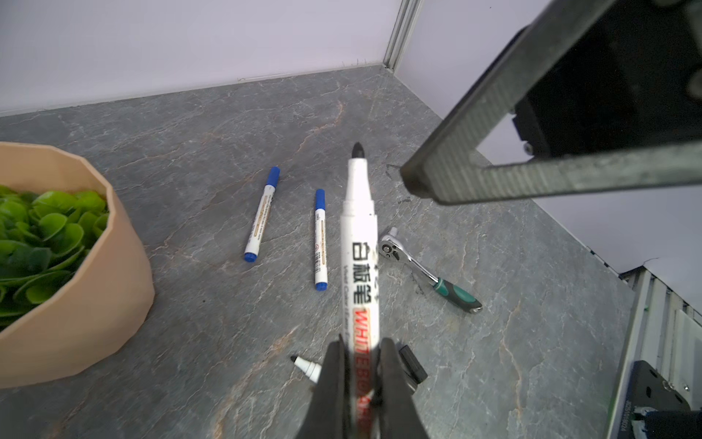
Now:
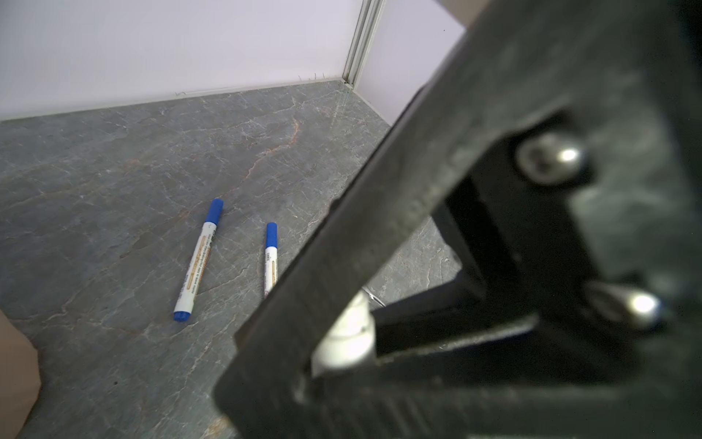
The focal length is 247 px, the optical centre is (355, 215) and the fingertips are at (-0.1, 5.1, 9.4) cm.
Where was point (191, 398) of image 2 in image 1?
[259, 320]
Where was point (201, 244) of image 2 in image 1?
[263, 202]
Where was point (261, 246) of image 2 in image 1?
[311, 208]
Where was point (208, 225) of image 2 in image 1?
[269, 187]
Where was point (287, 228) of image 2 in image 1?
[333, 195]
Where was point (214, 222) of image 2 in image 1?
[273, 185]
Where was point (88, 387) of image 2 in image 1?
[185, 301]
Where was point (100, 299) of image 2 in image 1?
[190, 238]
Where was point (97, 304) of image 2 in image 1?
[188, 242]
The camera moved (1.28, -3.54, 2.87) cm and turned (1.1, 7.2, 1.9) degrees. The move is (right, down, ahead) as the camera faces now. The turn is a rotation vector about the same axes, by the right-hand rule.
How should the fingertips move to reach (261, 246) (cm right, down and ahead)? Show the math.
Same point in image 1: (311, 208)
Lens distortion: small, but non-square pixels can throw off triangulation
Depth: about 30.9 cm
Right of the camera: about -11.8 cm
Down from the camera: about 3.5 cm
From the fingertips = (right, down, depth) - fingertips = (-11.8, 3.5, 30.9) - (-0.1, 5.1, 9.4) = (-11.7, -1.6, 21.5) cm
Would closing now pinch that exact spot? no
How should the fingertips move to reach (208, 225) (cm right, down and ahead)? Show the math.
Same point in image 1: (269, 187)
Lens distortion: small, but non-square pixels can throw off triangulation
Depth: about 28.7 cm
Right of the camera: about -17.1 cm
Down from the camera: about 1.0 cm
From the fingertips = (right, down, depth) - fingertips = (-17.1, 1.0, 28.7) - (-0.1, 5.1, 9.4) = (-17.0, -4.1, 19.3) cm
Would closing now pinch that exact spot? no
